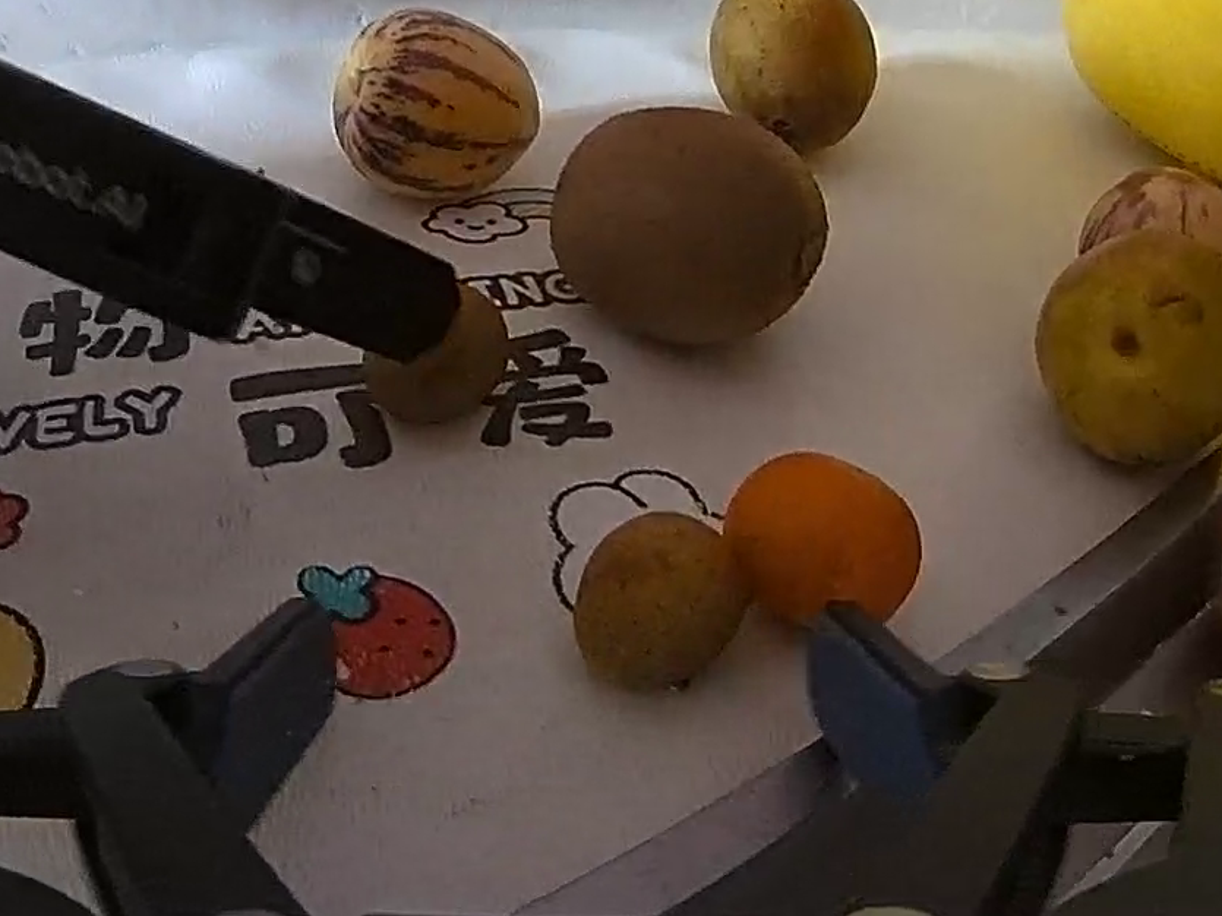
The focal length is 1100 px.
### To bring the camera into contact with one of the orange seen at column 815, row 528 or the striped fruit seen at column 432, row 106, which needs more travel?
The striped fruit.

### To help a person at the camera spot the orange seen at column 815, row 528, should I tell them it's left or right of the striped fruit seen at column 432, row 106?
Right.

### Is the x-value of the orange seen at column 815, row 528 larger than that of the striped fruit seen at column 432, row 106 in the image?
Yes.

